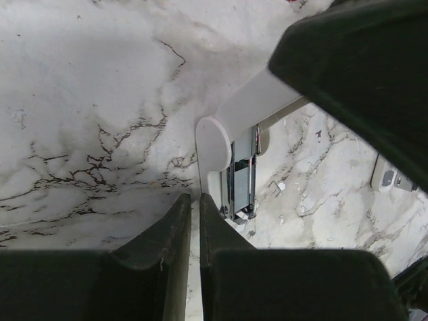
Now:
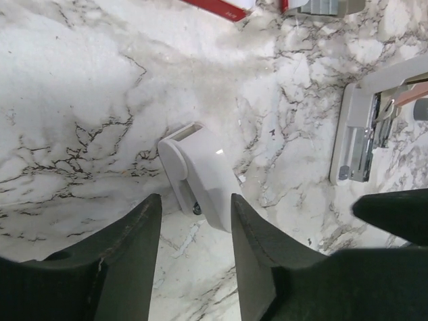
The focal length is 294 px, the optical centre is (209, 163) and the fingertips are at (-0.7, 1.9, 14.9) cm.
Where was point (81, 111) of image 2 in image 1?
[106, 111]
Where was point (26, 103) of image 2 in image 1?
[39, 101]
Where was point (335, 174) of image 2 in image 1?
[378, 179]
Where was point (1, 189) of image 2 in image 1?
[8, 207]
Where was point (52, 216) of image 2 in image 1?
[69, 236]
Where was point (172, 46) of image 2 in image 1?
[217, 30]
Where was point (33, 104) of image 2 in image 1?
[48, 102]
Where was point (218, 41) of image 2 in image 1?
[270, 25]
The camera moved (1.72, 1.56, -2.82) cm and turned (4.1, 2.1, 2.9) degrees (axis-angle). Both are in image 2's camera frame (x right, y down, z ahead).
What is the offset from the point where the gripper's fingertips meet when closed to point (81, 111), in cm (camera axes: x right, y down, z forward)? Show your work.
Match in image 1: (106, 111)
Lens distortion: small
Without the rotation = (106, 111) rotated by (-4.1, -2.1, -2.9) degrees = (93, 137)
Parallax in y = 137 − 111 = 26 px
Pixels from centre = 137 − 163 = -26 px
Depth = (focal length × move down − pixels from centre × move ahead) / parallax = (294 × 1.56 − (-26) × (-2.82)) / 26 = (458.64 − 73.32) / 26 = 385.32 / 26 = 14.8 cm
Right of the camera = (x − centre x) × depth / focal length = (81 − 209) × 14.8 / 294 = -6.4 cm
Down from the camera = (y − centre y) × depth / focal length = (111 − 163) × 14.8 / 294 = -2.6 cm
From the fingertips = (right, down, depth) − fingertips = (-6.4, -2.6, 14.8) − (-0.7, 1.9, 14.9) = (-5.7, -4.5, -0.1) cm
Between the fingers? no
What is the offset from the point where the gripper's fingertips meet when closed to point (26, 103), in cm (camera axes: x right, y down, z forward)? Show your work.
Match in image 1: (39, 101)
Lens distortion: small
Without the rotation = (39, 101) rotated by (-4.1, -2.1, -2.9) degrees = (24, 131)
Parallax in y = 131 − 103 = 28 px
Pixels from centre = 131 − 163 = -32 px
Depth = (focal length × move down − pixels from centre × move ahead) / parallax = (294 × 1.56 − (-32) × (-2.82)) / 28 = (458.64 − 90.24) / 28 = 368.4 / 28 = 13.2 cm
Right of the camera = (x − centre x) × depth / focal length = (26 − 209) × 13.2 / 294 = -8.2 cm
Down from the camera = (y − centre y) × depth / focal length = (103 − 163) × 13.2 / 294 = -2.7 cm
From the fingertips = (right, down, depth) − fingertips = (-8.2, -2.7, 13.2) − (-0.7, 1.9, 14.9) = (-7.5, -4.6, -1.7) cm
Between the fingers? no
